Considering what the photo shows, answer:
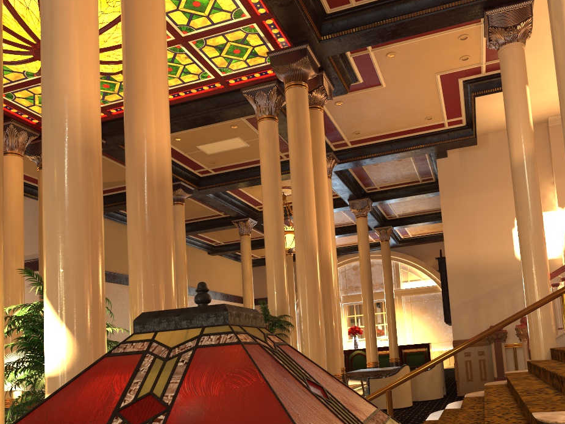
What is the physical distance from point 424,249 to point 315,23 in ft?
57.6

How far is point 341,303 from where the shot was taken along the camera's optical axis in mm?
24751

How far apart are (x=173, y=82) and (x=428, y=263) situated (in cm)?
1697

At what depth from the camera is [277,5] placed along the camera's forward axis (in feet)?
25.0

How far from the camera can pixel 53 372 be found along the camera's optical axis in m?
3.10

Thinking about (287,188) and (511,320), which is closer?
(511,320)

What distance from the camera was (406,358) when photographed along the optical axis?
20346mm

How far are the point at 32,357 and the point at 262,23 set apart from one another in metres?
6.07

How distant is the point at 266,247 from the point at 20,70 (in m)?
4.89

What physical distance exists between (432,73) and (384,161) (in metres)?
3.55

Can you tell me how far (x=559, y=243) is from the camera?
11.9 m

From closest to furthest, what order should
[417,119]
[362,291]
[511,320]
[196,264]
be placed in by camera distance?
[511,320], [417,119], [362,291], [196,264]

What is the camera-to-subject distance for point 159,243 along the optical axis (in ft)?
13.5

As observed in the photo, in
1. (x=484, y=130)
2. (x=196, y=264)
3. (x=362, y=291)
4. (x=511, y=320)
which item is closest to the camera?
(x=511, y=320)

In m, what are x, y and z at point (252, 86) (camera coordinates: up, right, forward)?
(2.09, -0.54, 9.60)

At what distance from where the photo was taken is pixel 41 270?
1059 cm

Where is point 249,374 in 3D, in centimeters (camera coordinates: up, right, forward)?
(-12, -2, 37)

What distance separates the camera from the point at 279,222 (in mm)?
9076

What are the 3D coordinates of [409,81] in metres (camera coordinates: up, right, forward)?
(2.42, 2.35, 10.35)

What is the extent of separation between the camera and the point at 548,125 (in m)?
12.6

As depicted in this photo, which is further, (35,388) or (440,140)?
(440,140)

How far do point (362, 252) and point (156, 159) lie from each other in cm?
1234

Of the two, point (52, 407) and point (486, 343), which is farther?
point (486, 343)
